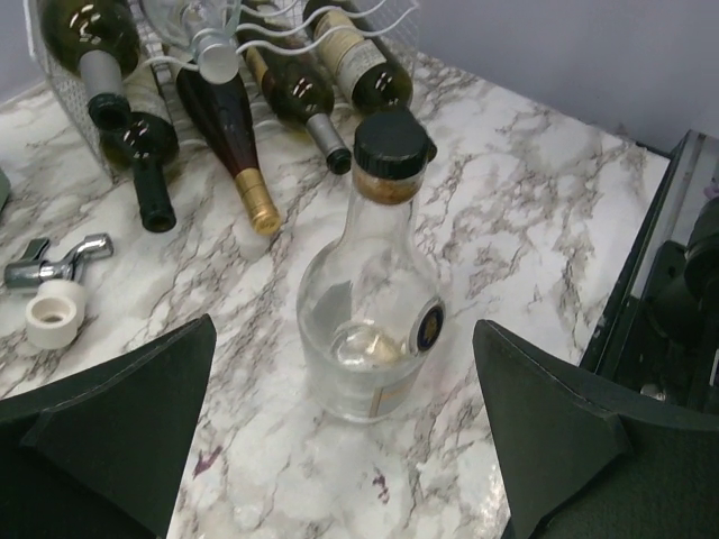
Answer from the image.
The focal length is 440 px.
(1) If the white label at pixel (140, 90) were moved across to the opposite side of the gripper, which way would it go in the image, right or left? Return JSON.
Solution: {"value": "right"}
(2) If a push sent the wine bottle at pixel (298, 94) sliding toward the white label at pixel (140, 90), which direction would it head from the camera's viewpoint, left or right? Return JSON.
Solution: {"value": "left"}
